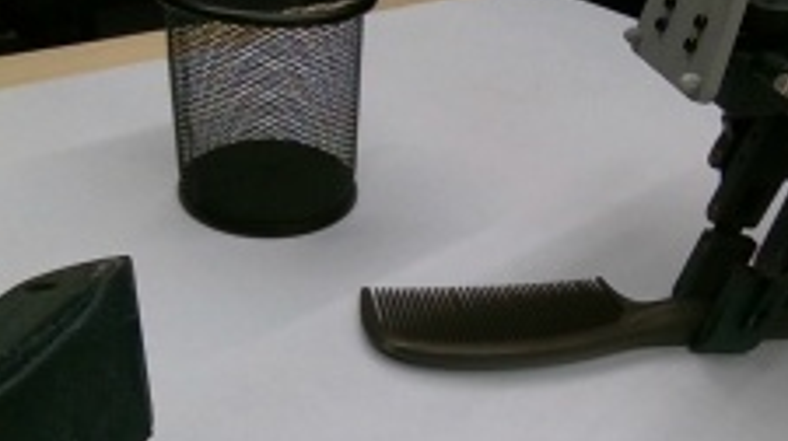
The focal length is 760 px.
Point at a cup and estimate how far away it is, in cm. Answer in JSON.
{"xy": [250, 103], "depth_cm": 29.8}
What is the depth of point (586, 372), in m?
0.29
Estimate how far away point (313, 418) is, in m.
0.25
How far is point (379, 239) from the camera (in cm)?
34.5
